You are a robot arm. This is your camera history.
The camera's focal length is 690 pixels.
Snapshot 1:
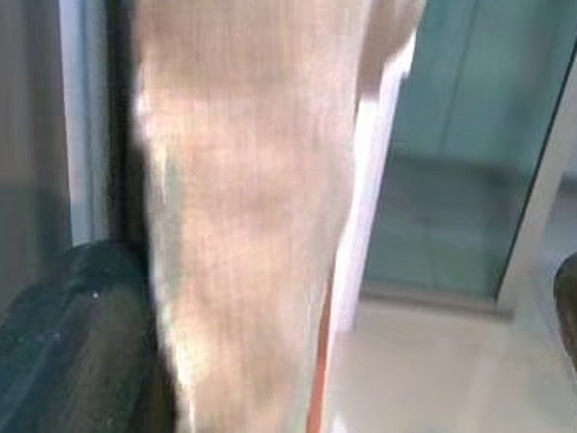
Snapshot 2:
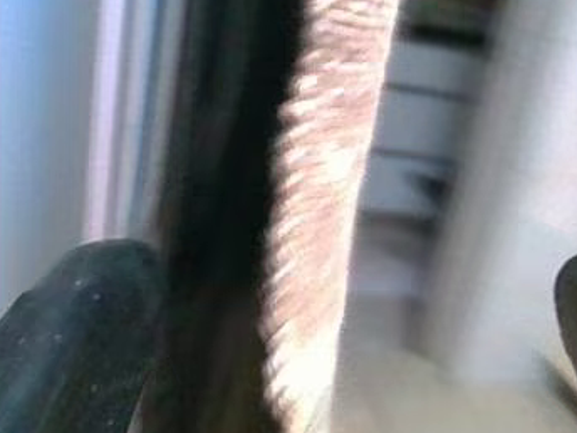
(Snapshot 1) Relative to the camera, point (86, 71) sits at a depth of 83 millimetres.
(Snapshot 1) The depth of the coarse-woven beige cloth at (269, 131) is 87 millimetres.
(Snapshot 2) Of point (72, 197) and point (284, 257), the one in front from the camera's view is point (284, 257).
